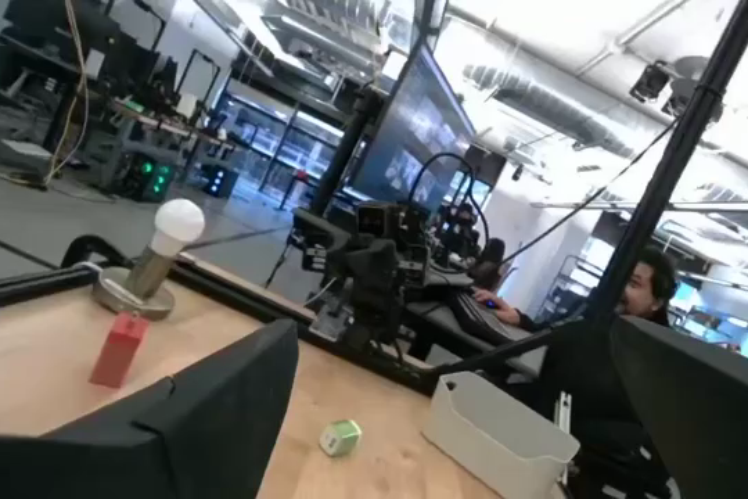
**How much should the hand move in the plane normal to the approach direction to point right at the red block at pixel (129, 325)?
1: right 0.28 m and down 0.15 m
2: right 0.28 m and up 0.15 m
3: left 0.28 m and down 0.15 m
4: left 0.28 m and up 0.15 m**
3

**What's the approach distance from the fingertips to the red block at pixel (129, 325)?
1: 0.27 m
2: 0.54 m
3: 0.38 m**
1

